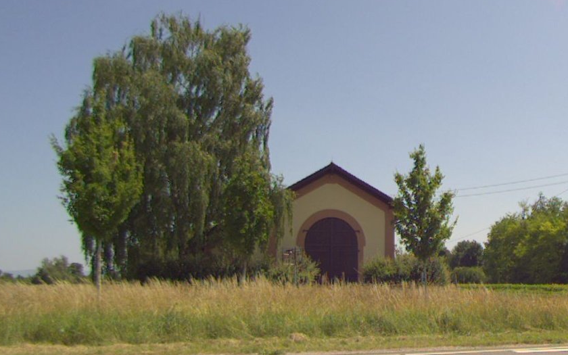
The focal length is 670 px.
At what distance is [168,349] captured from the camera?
12079 millimetres

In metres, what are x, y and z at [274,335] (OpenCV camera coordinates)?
(-0.20, 3.06, 13.46)

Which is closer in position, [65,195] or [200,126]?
[65,195]

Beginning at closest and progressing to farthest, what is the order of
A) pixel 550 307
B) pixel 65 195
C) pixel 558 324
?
pixel 558 324, pixel 550 307, pixel 65 195

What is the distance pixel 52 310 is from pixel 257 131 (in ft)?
91.7

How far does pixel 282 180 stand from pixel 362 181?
820 cm

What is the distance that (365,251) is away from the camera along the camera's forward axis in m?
44.9

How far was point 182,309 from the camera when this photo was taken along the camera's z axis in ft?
49.5

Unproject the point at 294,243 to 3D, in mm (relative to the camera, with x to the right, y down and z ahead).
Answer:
(746, 4173, 44992)

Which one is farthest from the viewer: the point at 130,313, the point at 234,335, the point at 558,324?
the point at 558,324

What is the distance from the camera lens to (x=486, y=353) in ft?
35.7

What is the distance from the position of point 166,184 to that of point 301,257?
841 centimetres

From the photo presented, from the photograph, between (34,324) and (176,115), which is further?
(176,115)

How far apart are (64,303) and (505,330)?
993 cm

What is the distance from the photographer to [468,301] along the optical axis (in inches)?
661

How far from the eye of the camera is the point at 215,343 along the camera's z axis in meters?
12.8

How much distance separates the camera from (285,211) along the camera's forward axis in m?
38.8

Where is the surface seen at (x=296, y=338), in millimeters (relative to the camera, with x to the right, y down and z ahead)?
(241, 3129, 13459)

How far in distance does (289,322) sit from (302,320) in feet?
0.96

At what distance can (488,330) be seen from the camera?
48.4 ft

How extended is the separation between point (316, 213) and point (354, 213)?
2594mm

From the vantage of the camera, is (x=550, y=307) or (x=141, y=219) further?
(x=141, y=219)

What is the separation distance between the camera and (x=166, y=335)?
14337 millimetres
